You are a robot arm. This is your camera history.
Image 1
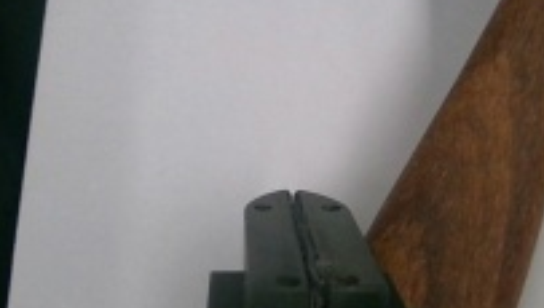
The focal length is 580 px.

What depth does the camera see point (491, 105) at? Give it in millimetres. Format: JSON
{"result_mm": 105}
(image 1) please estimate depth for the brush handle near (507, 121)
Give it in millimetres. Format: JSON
{"result_mm": 105}
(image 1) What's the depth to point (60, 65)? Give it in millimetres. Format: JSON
{"result_mm": 139}
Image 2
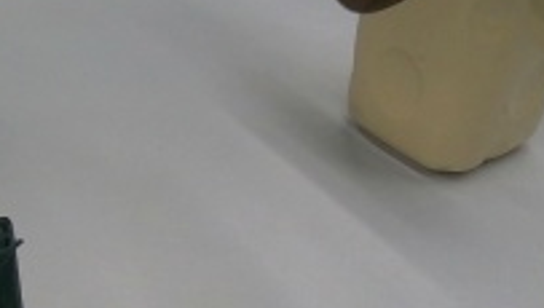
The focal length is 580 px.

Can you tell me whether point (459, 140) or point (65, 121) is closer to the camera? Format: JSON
{"result": "point (459, 140)"}
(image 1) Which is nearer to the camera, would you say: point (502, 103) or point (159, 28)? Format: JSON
{"result": "point (502, 103)"}
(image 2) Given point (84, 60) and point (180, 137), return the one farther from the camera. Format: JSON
{"result": "point (84, 60)"}
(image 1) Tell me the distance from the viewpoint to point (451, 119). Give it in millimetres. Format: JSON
{"result_mm": 106}
